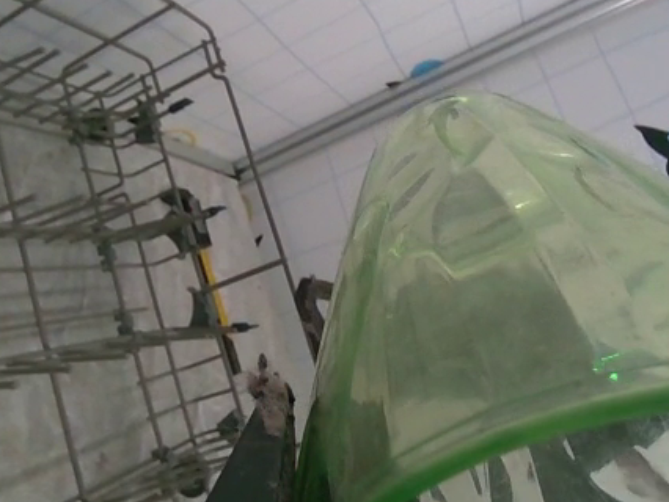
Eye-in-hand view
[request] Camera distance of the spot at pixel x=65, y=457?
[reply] 43.9 centimetres
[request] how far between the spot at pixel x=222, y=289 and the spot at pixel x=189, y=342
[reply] 11.0 centimetres
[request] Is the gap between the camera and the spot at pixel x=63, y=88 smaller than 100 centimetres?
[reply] yes
